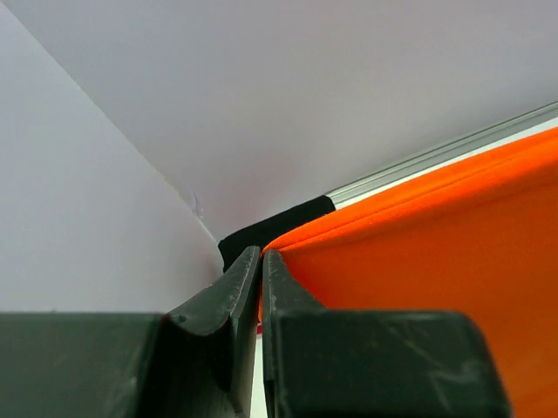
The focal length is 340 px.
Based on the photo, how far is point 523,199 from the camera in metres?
0.14

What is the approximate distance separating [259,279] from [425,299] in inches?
3.56

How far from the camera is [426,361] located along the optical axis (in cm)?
3.1

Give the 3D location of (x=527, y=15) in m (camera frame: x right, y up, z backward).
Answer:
(0.459, 0.364, -0.616)

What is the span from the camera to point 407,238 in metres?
0.15

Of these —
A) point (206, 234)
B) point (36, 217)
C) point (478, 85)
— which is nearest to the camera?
point (36, 217)

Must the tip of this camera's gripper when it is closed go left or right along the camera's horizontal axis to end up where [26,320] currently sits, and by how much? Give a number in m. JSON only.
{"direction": "left", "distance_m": 0.019}

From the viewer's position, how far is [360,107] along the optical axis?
704mm

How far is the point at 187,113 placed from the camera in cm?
65.8

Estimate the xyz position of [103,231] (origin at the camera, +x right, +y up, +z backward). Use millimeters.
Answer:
(-262, -25, -515)

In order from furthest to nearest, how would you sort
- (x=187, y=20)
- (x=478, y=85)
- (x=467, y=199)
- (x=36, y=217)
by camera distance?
(x=478, y=85), (x=187, y=20), (x=36, y=217), (x=467, y=199)

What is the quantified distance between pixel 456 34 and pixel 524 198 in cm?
62.2

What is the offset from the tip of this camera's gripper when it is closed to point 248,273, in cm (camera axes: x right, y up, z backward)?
(-0.3, -0.1, 4.2)

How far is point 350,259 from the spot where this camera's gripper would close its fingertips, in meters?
0.04

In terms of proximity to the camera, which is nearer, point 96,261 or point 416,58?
point 96,261

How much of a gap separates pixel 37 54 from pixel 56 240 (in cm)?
30.8

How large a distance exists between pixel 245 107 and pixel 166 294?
1.260 ft

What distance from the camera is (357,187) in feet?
2.74

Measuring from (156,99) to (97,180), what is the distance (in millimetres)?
191

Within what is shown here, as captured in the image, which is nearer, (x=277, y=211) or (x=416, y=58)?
(x=416, y=58)

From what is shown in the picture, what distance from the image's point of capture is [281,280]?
3.97 inches

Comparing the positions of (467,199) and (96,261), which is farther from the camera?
(96,261)

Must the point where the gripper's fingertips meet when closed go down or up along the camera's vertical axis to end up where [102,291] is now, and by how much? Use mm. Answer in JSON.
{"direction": "down", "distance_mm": 90}

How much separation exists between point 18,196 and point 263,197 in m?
0.53

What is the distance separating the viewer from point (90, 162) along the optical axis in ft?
1.79

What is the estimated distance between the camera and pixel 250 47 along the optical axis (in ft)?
1.93

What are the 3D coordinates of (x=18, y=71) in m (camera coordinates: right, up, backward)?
(-0.356, 0.198, -0.467)
